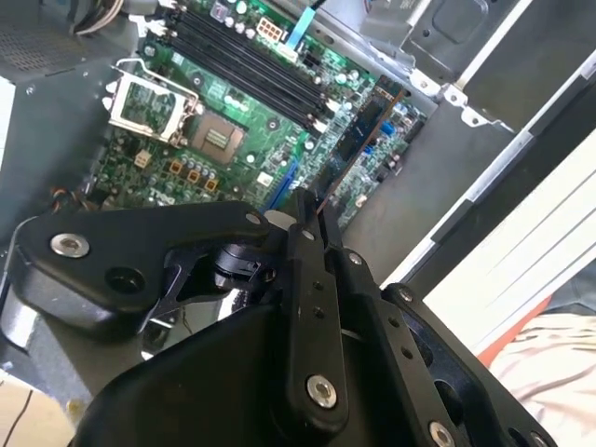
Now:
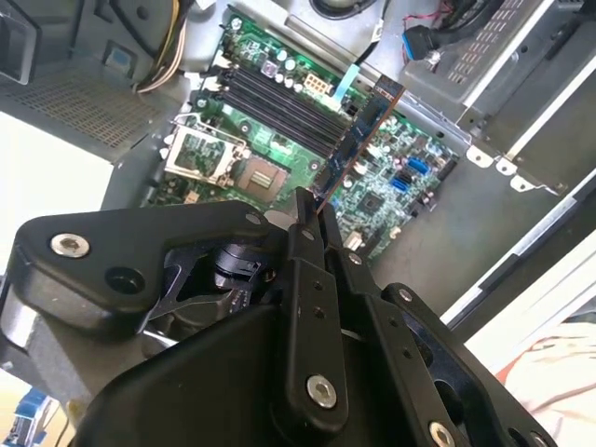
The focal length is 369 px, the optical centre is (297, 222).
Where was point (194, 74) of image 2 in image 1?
[139, 18]
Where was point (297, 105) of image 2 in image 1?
[252, 55]
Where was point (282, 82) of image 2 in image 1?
[233, 26]
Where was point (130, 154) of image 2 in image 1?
[47, 83]
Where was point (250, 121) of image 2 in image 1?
[203, 73]
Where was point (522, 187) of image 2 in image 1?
[475, 122]
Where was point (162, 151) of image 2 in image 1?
[105, 100]
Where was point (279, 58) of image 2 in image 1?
[230, 1]
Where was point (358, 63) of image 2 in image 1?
[313, 8]
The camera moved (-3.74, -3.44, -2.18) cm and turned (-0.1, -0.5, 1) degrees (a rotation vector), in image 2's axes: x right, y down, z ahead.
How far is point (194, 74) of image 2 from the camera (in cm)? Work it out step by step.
Same point in image 1: (139, 18)
Lens distortion: small
Without the rotation = (139, 18) rotated by (0.1, 0.5, -1) degrees = (139, 21)
Disparity in x = 139 - 194 = -55 px
Pixels from centre = 139 - 297 = -158 px
Depth = (focal length × move right - pixels from centre × move ahead) / disparity = (369 × (-3.74) - (-158) × (-2.18)) / (-55) = (-1380.06 - 344.44) / (-55) = -1724.5 / (-55) = 31.4 cm
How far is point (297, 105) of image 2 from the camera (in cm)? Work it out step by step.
Same point in image 1: (252, 55)
Lens distortion: small
Without the rotation = (252, 55) rotated by (0.1, 0.5, -1) degrees = (252, 55)
Disparity in y = 55 - 105 = -50 px
Pixels from centre = 55 - 222 = -167 px
Depth = (focal length × move down - pixels from centre × move ahead) / disparity = (369 × (-3.44) - (-167) × (-2.18)) / (-50) = (-1269.36 - 364.06) / (-50) = -1633.42 / (-50) = 32.7 cm
